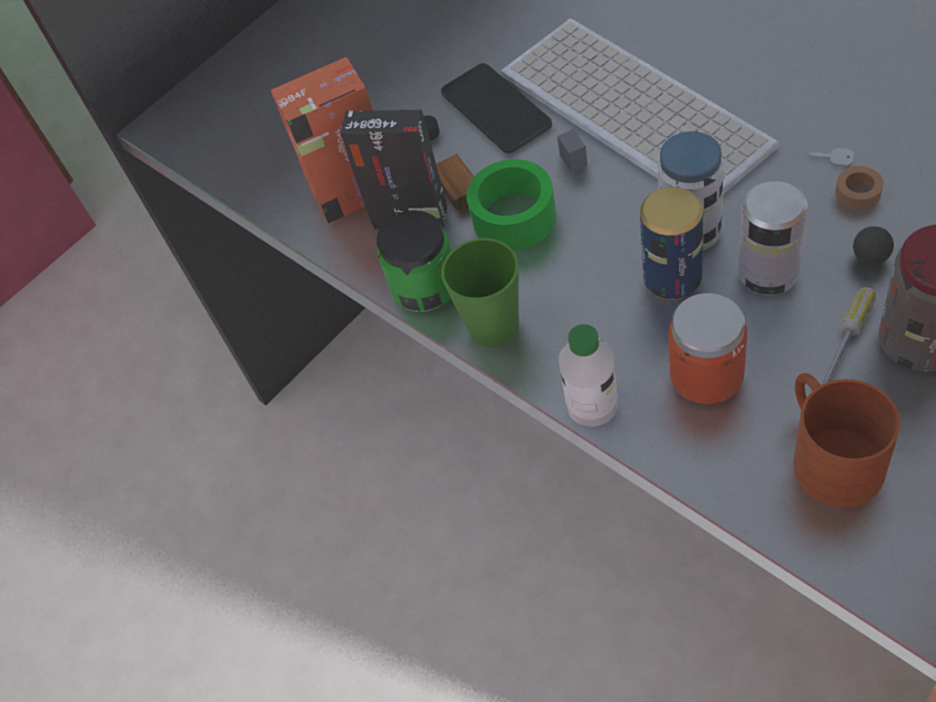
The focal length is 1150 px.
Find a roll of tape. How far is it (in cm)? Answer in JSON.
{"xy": [859, 177], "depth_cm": 134.3}
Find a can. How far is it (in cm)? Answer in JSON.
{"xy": [771, 237], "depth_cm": 119.6}
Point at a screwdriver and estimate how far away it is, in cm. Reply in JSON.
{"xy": [853, 324], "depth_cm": 122.3}
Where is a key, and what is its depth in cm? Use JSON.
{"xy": [837, 156], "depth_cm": 137.4}
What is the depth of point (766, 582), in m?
1.842
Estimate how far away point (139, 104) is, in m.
1.609
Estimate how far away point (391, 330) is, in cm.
223.9
